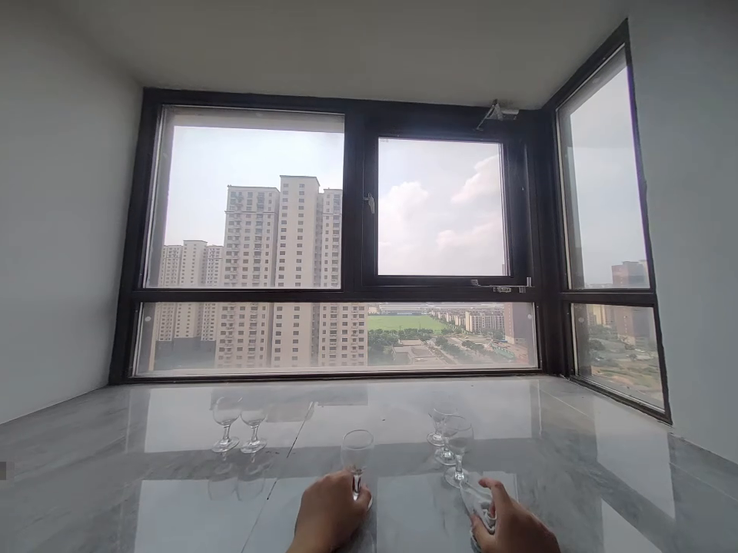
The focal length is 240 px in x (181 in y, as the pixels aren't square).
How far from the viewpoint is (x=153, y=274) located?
112.0cm

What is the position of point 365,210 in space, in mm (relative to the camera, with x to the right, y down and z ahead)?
(-9, -379, 1030)

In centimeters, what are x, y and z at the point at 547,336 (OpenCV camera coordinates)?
(78.6, 34.9, 99.8)

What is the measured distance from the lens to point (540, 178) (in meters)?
1.022

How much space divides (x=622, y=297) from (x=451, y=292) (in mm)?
715

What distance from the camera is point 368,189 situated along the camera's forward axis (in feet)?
3.475

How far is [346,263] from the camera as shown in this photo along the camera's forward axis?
0.998 meters

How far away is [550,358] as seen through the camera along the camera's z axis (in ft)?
3.222

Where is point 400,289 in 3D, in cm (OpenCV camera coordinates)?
(14.3, 7.7, 104.1)

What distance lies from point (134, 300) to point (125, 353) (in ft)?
0.976

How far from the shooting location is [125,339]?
1.055m

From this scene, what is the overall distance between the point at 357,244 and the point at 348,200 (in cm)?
24.8

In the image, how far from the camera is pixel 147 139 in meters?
1.019

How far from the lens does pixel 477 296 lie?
1030 mm

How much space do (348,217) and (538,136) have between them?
972 mm

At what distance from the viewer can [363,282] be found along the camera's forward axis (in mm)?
1015
